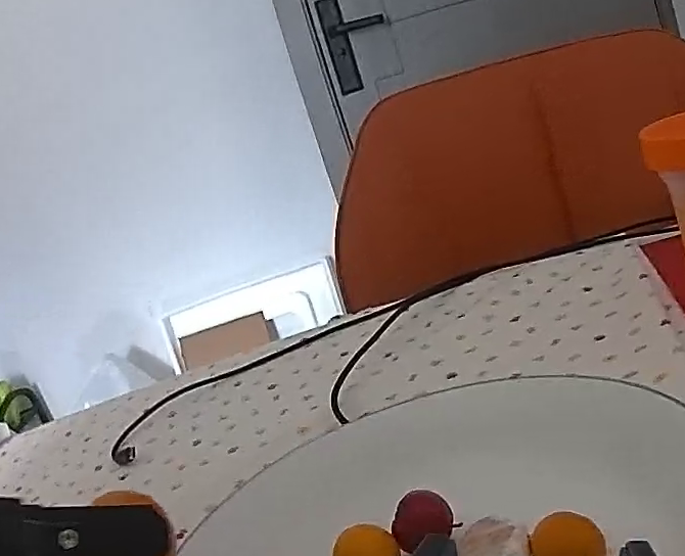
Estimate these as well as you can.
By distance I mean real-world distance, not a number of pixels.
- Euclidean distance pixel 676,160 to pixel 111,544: 334 mm
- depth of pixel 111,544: 185 mm
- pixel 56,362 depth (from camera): 2050 mm
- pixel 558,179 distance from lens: 797 mm
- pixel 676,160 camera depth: 378 mm
